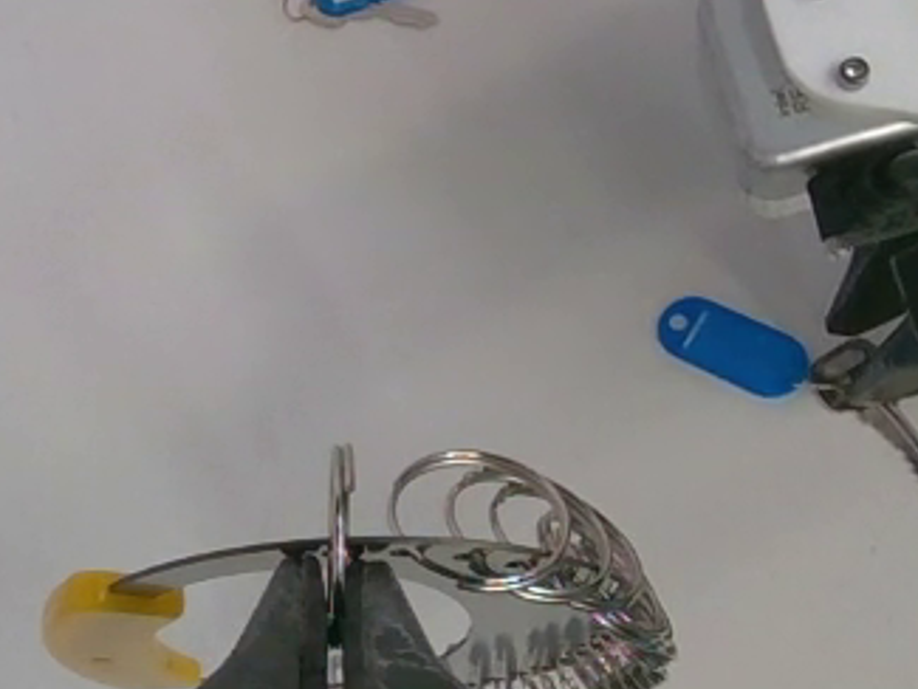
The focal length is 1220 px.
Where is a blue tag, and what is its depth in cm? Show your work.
Position in the image: (716, 340)
Edge pixels: (662, 315), (806, 380)
Size in the image = √((806 − 662)² + (380 − 315)²) = 158 px
Real size ≈ 4.9 cm
Distance = focal length × real size ÷ size in the image = 1220 × 4.9 ÷ 158 = 37.8 cm
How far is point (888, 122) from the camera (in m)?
0.207
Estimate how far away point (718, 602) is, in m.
0.358
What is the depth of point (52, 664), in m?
0.397
